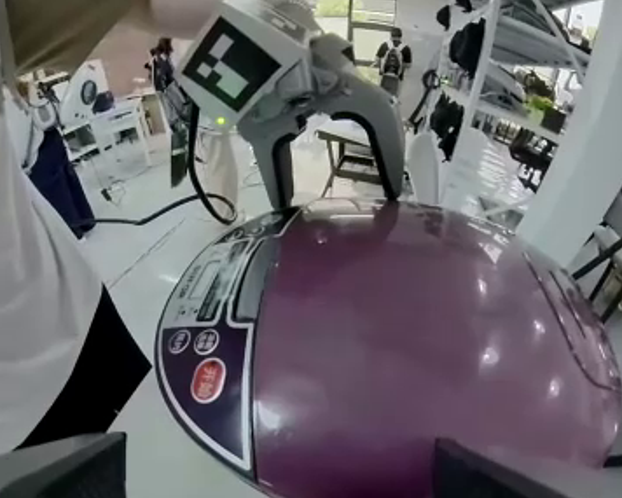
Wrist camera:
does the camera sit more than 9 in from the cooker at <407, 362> No.
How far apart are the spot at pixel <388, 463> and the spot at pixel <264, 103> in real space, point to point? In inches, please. About 9.5 in, straight-line.
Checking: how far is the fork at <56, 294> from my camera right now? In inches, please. The camera can't see the fork from here.
